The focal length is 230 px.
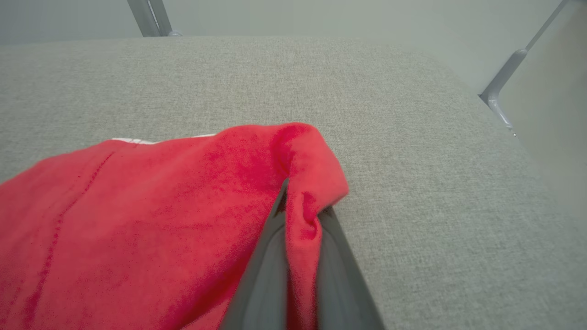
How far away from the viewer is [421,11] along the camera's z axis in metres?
0.55

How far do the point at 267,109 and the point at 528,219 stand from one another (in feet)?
0.70

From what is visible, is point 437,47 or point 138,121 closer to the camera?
point 138,121

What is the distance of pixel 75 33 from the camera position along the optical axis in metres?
0.51

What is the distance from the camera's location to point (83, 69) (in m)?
0.22

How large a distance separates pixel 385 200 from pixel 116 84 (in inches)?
9.92

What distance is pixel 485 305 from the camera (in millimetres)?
120

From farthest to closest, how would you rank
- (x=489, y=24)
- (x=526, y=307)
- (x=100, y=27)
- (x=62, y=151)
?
1. (x=489, y=24)
2. (x=100, y=27)
3. (x=62, y=151)
4. (x=526, y=307)

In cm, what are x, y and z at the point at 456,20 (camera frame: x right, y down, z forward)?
(43.0, -37.4, 57.2)

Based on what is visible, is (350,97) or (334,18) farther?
(334,18)

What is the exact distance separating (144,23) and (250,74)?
1.590 ft

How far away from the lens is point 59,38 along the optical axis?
1.656 ft

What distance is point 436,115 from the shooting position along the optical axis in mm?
216

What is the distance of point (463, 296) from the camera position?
0.12m

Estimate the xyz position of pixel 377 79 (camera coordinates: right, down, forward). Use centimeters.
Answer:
(9.2, -9.1, 24.5)

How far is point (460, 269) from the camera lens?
0.13 m
